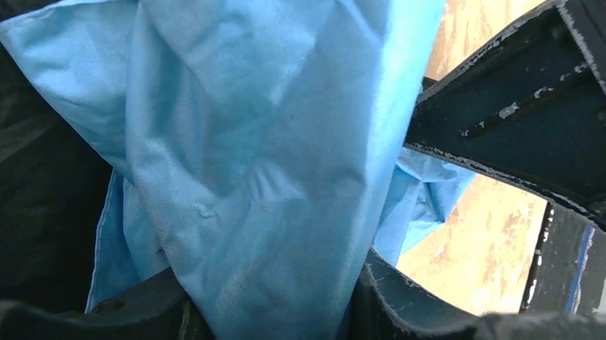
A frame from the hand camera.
[request] I need to line up with the blue fabric at pixel (230, 76). How far sideways? Tell me briefly.
[reply] Approximately 0.4 in left.
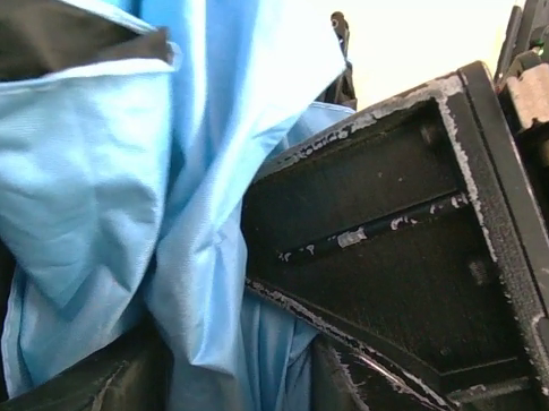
[request] I need to line up with the blue fabric at pixel (76, 143). How far sideways? Tell me briefly.
[reply] Approximately 1.1 in left.
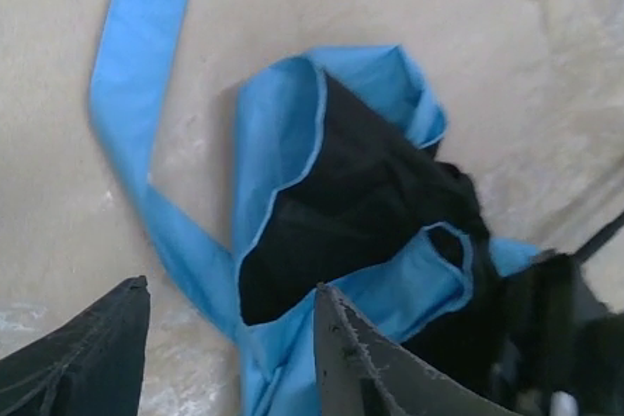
[request] I need to line up with the blue fabric at pixel (413, 287). How far sideways? Tell me briefly.
[reply] Approximately 2.6 in right.
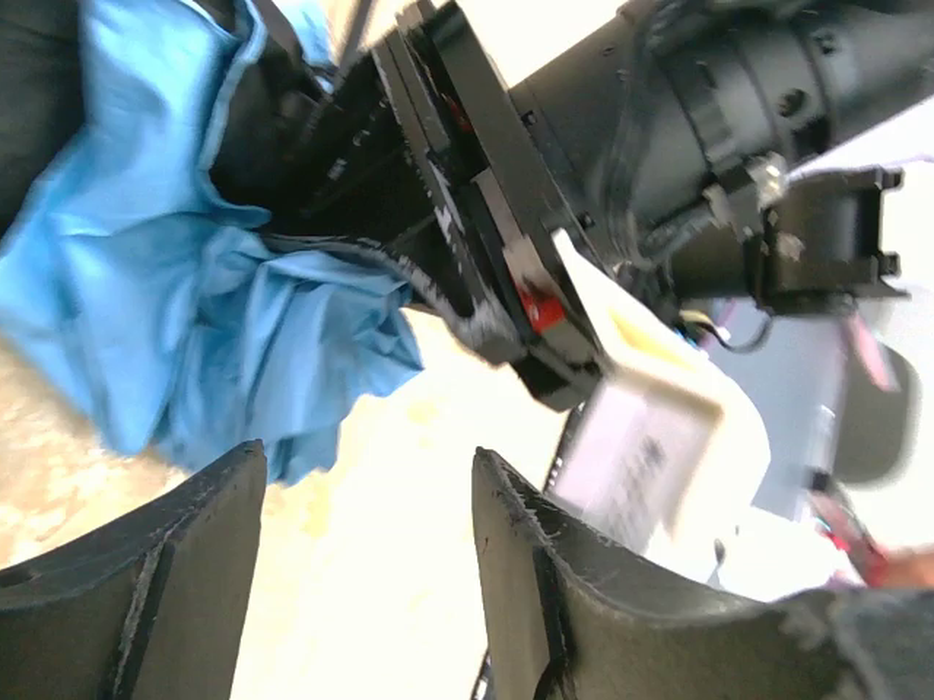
[request] I need to line up with the blue fabric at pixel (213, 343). How far sideways? Tell me briefly.
[reply] Approximately 1.9 in left.
